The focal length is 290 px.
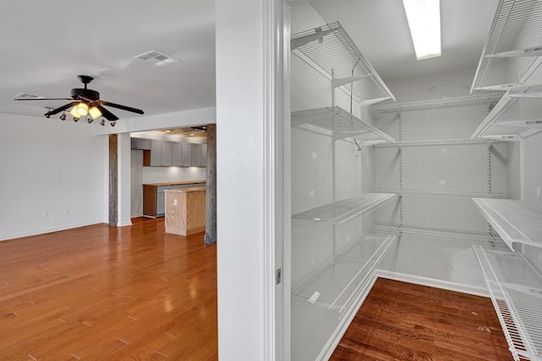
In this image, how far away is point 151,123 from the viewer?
19.9 feet

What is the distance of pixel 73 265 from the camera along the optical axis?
396cm

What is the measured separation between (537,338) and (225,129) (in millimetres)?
1382

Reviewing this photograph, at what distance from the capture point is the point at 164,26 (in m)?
2.31

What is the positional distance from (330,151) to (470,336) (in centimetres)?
179

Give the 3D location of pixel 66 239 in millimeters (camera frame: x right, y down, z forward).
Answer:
(-3745, 1082, 5339)

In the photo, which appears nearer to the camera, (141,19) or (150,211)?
(141,19)

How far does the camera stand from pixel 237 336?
1238 mm

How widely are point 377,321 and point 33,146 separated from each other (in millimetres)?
6633

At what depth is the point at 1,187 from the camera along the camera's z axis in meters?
5.23

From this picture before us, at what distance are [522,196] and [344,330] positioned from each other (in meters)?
1.76

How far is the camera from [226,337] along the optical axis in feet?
4.15

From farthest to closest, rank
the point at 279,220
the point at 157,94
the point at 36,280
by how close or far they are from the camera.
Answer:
the point at 157,94 > the point at 36,280 > the point at 279,220

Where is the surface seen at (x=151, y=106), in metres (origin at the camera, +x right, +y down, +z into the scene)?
(-2.14, -1.33, 5.20)

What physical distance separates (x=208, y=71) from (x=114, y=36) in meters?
1.12

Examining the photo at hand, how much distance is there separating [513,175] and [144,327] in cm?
354

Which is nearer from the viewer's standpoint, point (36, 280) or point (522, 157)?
point (522, 157)

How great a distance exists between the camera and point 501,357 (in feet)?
6.79

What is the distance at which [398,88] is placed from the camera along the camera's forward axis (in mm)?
3676

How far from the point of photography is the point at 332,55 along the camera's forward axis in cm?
204

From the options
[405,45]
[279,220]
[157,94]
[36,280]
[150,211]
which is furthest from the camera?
[150,211]

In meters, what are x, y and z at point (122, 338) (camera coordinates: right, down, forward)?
(-1.15, 1.22, 2.28)

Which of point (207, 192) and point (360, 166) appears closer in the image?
point (360, 166)
